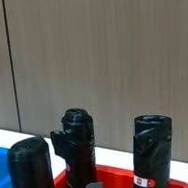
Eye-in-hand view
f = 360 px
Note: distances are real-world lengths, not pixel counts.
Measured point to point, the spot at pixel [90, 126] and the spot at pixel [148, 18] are 21.7 centimeters apart.
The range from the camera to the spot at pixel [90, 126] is 46.3 centimeters.
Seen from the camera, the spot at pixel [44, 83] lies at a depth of 72.1 centimeters.
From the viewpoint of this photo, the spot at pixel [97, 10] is 61.5 centimeters away.
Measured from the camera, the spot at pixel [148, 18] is 57.5 centimeters away.
